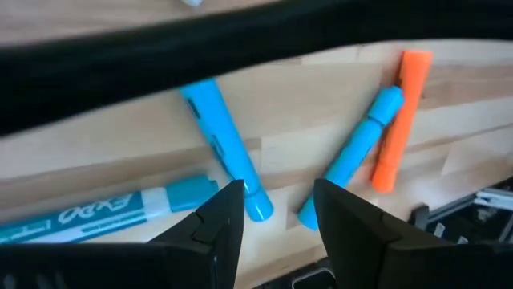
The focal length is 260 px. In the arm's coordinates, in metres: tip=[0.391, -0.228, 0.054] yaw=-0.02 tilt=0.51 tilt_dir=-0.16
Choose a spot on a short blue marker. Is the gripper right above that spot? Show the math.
Short blue marker: at (227, 151)
Going straight down, the gripper lands at: (238, 154)
Error right in the image ≈ -0.006 m
Error up in the image ≈ 0.003 m
Image right, in the arm's axes = (cos(yaw), sin(yaw)) = (cos(-0.02), sin(-0.02)) = (1.000, -0.020)
Image up, in the arm's axes = (-sin(yaw), cos(yaw)) = (0.020, 1.000)
Move = error right * image right + error up * image up = -0.006 * (1.000, -0.020) + 0.003 * (0.020, 1.000) = (-0.006, 0.003) m
Target = tip + move = (0.391, -0.228) + (-0.006, 0.003) = (0.385, -0.225) m
Distance to move = sqrt((-0.006)^2 + 0.003^2) = 0.007 m
Lined up (within 0.02 m)? 0.007 < 0.02, so yes
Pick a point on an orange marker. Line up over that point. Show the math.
Orange marker: at (397, 120)
Going straight down, the gripper lands at: (238, 154)
Error right in the image ≈ 0.135 m
Error up in the image ≈ -0.001 m
Image right, in the arm's axes = (cos(yaw), sin(yaw)) = (cos(-0.02), sin(-0.02)) = (1.000, -0.020)
Image up, in the arm's axes = (-sin(yaw), cos(yaw)) = (0.020, 1.000)
Move = error right * image right + error up * image up = 0.135 * (1.000, -0.020) + (-0.001) * (0.020, 1.000) = (0.135, -0.004) m
Target = tip + move = (0.391, -0.228) + (0.135, -0.004) = (0.526, -0.232) m
Distance to move = sqrt(0.135^2 + (-0.004)^2) = 0.135 m
Already lined up (within 0.02 m)? 0.135 >= 0.02, so no
